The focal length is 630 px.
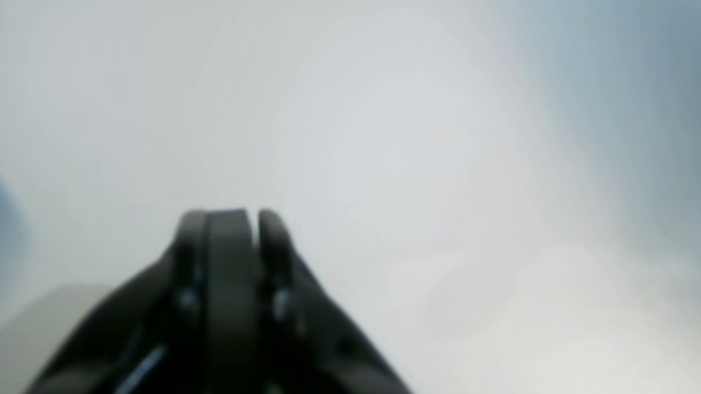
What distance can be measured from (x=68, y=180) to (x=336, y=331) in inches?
3.83

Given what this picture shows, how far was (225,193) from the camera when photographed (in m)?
0.162

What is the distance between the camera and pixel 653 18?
0.672 feet

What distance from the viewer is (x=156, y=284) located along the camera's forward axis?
9.1 cm

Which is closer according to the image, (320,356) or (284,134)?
(320,356)

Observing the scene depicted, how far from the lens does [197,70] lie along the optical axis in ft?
0.542

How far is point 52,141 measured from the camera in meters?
0.152

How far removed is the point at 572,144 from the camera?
0.191 metres

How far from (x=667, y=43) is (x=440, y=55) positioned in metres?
0.067

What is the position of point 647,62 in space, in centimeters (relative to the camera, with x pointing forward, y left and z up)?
(20.2, -8.1, 3.6)

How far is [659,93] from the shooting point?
0.661 feet

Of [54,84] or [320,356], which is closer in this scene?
[320,356]

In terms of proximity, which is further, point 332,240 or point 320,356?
point 332,240

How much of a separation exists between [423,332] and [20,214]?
4.32 inches

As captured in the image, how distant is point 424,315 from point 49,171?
0.105 meters

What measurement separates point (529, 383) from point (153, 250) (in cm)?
10.7

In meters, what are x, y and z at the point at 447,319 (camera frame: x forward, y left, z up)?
(0.173, -0.025, -0.033)

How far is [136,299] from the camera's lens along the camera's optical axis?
88 mm

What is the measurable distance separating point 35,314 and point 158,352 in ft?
0.274

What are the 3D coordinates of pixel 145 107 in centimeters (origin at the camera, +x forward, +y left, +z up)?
(16.0, 5.3, 2.3)

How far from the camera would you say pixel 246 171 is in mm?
164
